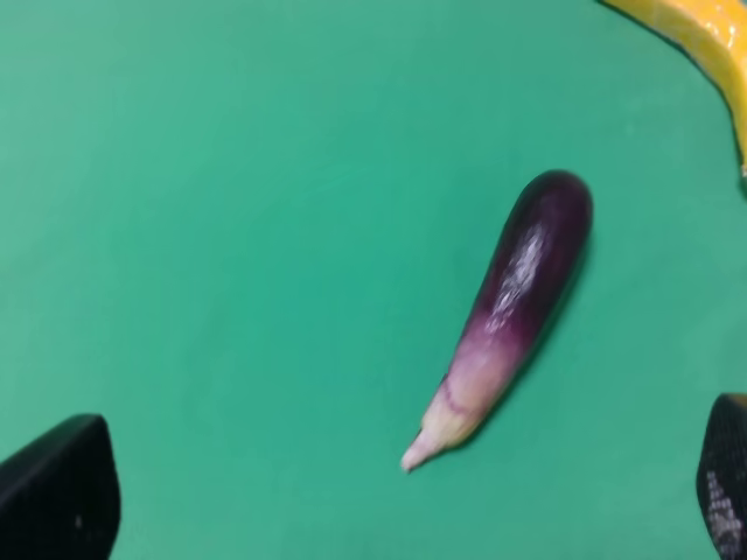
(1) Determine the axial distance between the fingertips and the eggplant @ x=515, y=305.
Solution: 8.2 in forward.
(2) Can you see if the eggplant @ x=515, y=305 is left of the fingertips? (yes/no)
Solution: No.
